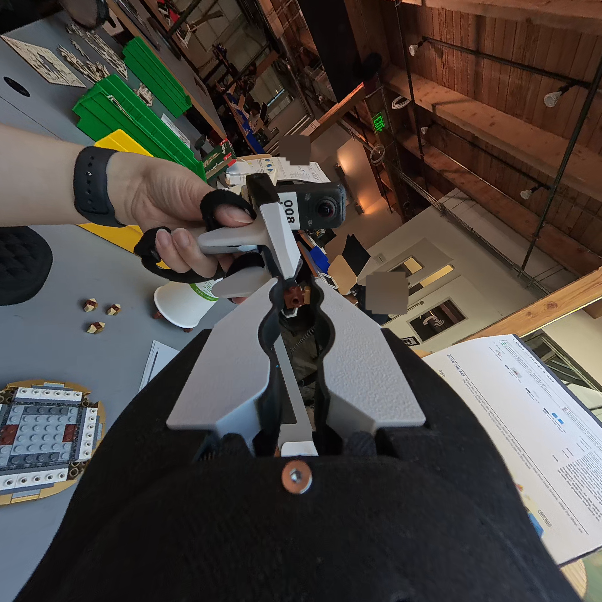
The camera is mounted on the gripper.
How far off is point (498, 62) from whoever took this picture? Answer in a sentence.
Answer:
Point (498, 62) has a depth from the camera of 2.81 m.
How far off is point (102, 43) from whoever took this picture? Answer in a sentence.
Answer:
Point (102, 43) has a depth from the camera of 1.01 m.
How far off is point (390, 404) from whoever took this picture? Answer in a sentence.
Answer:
Point (390, 404) has a depth from the camera of 0.07 m.
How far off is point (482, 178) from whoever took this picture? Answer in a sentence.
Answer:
Point (482, 178) has a depth from the camera of 4.25 m.
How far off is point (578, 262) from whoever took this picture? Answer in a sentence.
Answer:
Point (578, 262) has a depth from the camera of 3.23 m.
